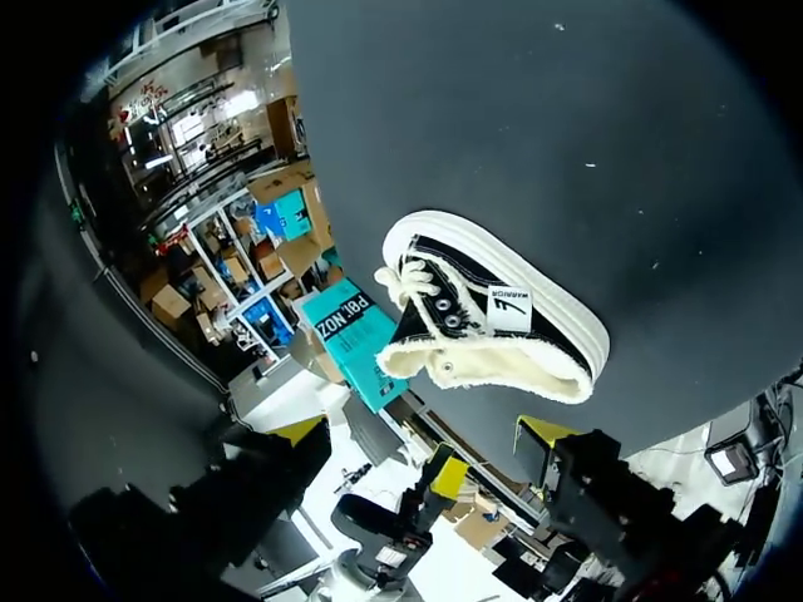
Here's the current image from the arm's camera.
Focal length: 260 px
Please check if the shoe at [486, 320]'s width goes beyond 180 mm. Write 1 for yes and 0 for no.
0
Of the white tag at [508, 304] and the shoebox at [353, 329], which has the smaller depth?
white tag
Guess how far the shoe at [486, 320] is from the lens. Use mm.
189
